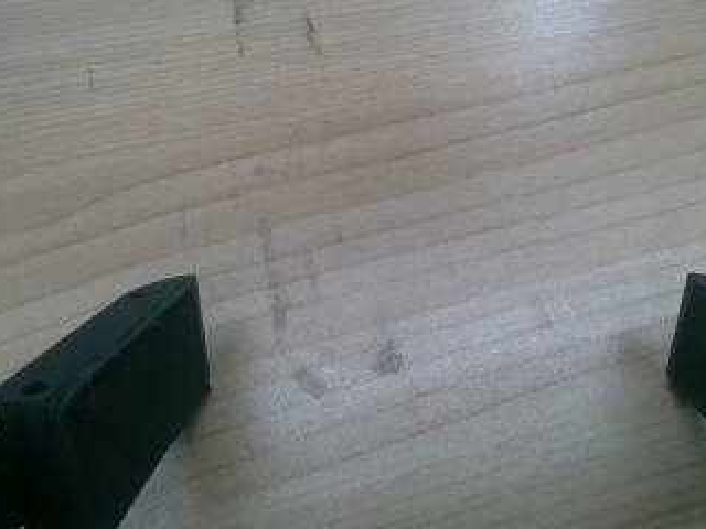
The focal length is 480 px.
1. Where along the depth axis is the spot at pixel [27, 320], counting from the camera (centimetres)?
10.8
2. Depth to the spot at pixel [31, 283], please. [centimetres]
11.2
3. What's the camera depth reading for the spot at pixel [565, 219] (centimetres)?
11.1
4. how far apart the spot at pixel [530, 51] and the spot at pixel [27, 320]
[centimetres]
14.5
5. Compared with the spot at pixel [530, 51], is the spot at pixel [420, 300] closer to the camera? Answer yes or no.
Yes
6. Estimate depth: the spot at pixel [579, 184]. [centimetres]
11.5
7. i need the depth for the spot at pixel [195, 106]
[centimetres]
13.3
